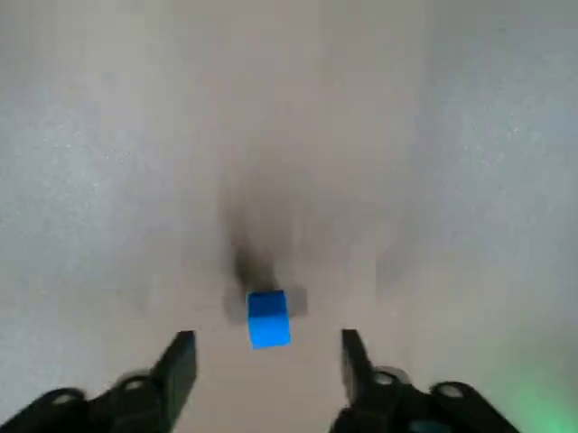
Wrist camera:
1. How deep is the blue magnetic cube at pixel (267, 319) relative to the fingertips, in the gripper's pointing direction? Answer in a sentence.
The approach depth from the fingertips to the blue magnetic cube at pixel (267, 319) is about 0.4 inches.
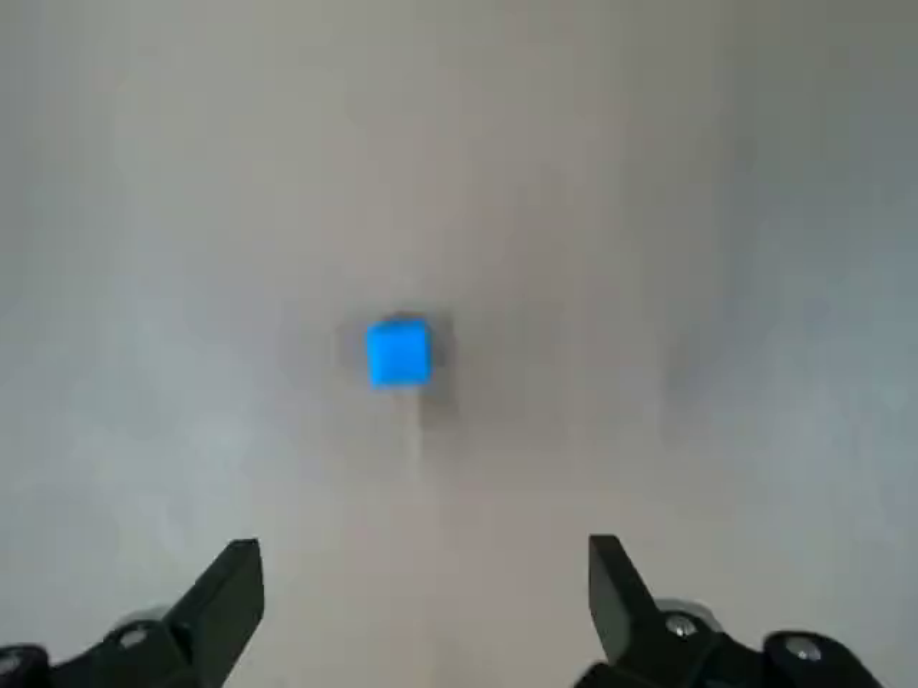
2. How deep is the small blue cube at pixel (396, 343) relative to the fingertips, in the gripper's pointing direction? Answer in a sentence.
The approach depth from the fingertips to the small blue cube at pixel (396, 343) is about 1.8 inches.
